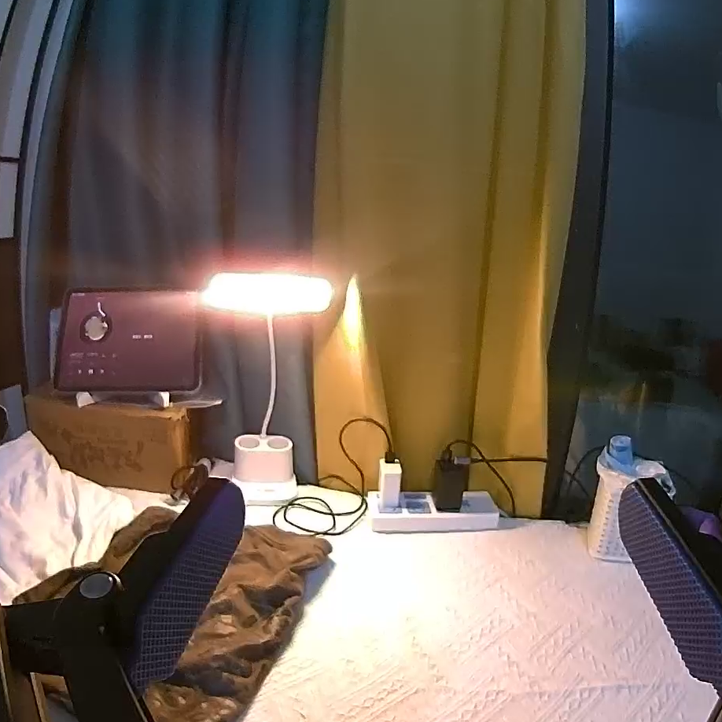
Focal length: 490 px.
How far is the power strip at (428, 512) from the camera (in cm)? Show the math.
Physical size: about 18.6 cm
Endpoints: (368, 513), (499, 511)
Size in the image = sqrt((499 - 368)^2 + (513 - 511)^2) = 131 px
Distance from the camera = focal length * physical size / size in the image = 490 * 18.6 / 131 = 69.6 cm
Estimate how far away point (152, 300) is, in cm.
65.7
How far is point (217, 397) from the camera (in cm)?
66.2
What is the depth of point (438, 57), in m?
0.533
